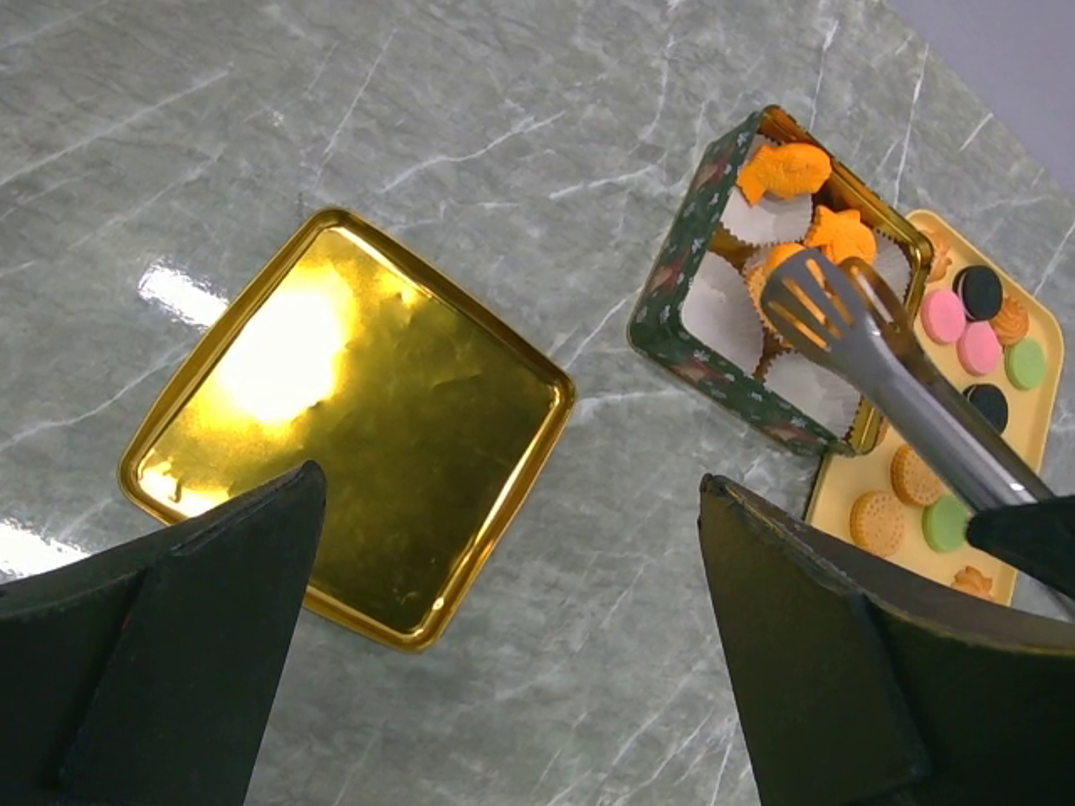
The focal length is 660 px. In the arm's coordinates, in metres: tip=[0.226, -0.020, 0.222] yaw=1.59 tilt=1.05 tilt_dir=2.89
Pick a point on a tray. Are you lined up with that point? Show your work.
Tray: at (353, 361)
Spot straight below the gripper: (353, 481)
Offset right in the picture ≈ -0.003 m
Offset up in the picture ≈ 0.062 m
Picture right, in the arm's axes = (cos(yaw), sin(yaw)) = (cos(1.59), sin(1.59)) = (-0.019, 1.000)
Picture up, in the arm's axes = (-sin(yaw), cos(yaw)) = (-1.000, -0.019)
Move = offset right × picture right + offset up × picture up = -0.003 × (-0.019, 1.000) + 0.062 × (-1.000, -0.019) = (-0.062, -0.004) m
Goal = tip + move = (0.226, -0.020) + (-0.062, -0.004) = (0.164, -0.024) m
Distance to move = √((-0.062)² + (-0.004)²) = 0.062 m
Lined up (within 0.02 m)? 0.062 ≥ 0.02, so no
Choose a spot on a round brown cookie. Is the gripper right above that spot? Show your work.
Round brown cookie: at (879, 511)
Spot straight below the gripper: (353, 481)
Offset right in the picture ≈ 0.368 m
Offset up in the picture ≈ -0.018 m
Picture right, in the arm's axes = (cos(yaw), sin(yaw)) = (cos(1.59), sin(1.59)) = (-0.019, 1.000)
Picture up, in the arm's axes = (-sin(yaw), cos(yaw)) = (-1.000, -0.019)
Move = offset right × picture right + offset up × picture up = 0.368 × (-0.019, 1.000) + (-0.018) × (-1.000, -0.019) = (0.011, 0.368) m
Goal = tip + move = (0.226, -0.020) + (0.011, 0.368) = (0.237, 0.348) m
Distance to move = √(0.011² + 0.368²) = 0.368 m
Lined up (within 0.02 m)? 0.368 ≥ 0.02, so no
